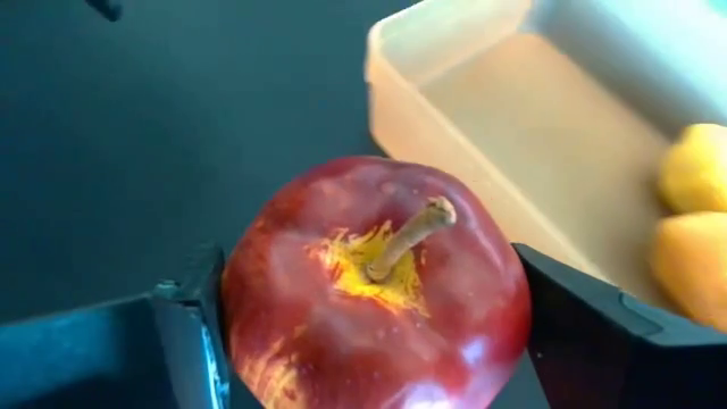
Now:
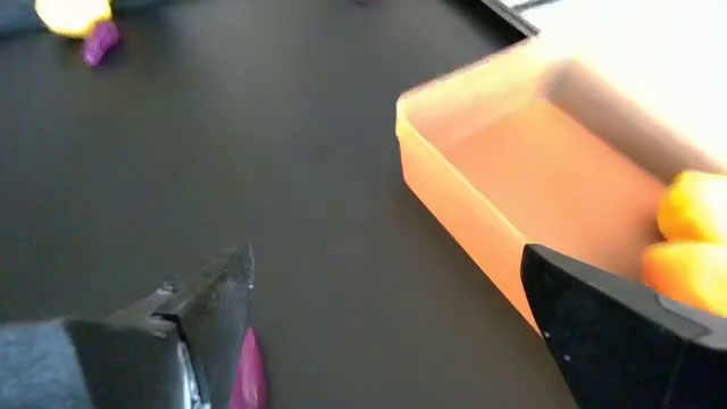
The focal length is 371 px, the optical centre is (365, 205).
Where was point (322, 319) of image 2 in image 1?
hidden
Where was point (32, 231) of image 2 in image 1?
out of view
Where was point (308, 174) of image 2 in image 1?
[243, 129]
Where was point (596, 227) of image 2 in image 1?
[594, 190]
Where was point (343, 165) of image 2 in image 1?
[290, 116]
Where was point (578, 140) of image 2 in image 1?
[570, 82]
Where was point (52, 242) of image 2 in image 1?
out of view
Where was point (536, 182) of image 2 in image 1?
[527, 135]
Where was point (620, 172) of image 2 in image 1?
[615, 121]
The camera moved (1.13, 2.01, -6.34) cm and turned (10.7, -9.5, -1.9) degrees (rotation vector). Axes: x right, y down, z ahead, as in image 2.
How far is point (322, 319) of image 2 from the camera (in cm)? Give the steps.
Match in image 1: hidden, so can't triangulate
Estimated depth ≈ 22.4 cm
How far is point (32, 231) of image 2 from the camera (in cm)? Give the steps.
Match in image 1: out of view, so can't triangulate
Estimated depth ≈ 26.2 cm
